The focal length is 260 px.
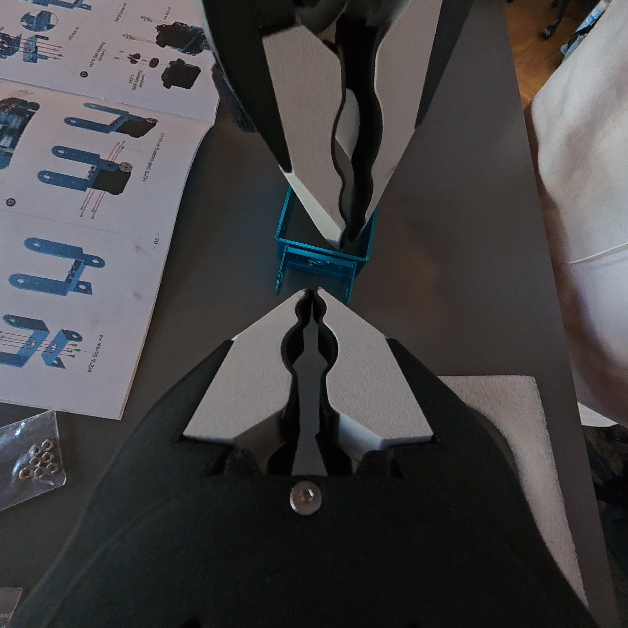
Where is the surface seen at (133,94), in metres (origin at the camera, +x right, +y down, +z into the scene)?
(-0.130, -0.158, 0.190)

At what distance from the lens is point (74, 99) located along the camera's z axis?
180 millimetres

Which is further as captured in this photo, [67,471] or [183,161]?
[183,161]

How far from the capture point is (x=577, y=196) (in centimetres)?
19.2

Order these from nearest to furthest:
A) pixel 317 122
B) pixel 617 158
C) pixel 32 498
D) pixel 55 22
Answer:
pixel 317 122
pixel 32 498
pixel 617 158
pixel 55 22

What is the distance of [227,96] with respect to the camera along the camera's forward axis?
0.106 m

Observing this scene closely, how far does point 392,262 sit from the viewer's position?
0.182m

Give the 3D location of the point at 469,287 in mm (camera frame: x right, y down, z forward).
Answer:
(108, -18, 183)

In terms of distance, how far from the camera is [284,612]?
3.8 centimetres

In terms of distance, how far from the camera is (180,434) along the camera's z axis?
65mm

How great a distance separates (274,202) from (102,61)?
0.551ft

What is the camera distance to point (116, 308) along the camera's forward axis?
0.515ft

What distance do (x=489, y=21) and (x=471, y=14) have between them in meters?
0.018

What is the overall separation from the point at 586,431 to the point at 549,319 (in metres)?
1.724

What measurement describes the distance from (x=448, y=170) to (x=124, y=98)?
0.800 feet

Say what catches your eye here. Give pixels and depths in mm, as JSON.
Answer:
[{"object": "open instruction booklet", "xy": [85, 217], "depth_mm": 162}, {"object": "dark tabletop", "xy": [459, 237], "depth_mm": 190}]

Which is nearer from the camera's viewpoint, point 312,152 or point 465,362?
point 312,152

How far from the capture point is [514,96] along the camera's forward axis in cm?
22.5
